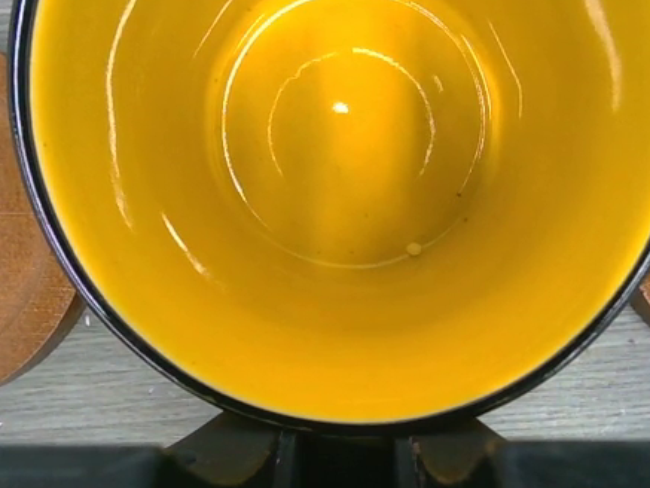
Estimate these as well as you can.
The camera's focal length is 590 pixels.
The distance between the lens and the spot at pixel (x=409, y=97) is 137 millimeters.
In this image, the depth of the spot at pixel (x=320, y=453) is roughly 89 millimeters.
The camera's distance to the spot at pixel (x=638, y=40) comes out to 87 millimeters.
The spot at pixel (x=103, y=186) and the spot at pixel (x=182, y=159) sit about 25 millimeters from each other.
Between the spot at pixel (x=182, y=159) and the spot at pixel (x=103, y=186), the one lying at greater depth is the spot at pixel (x=182, y=159).
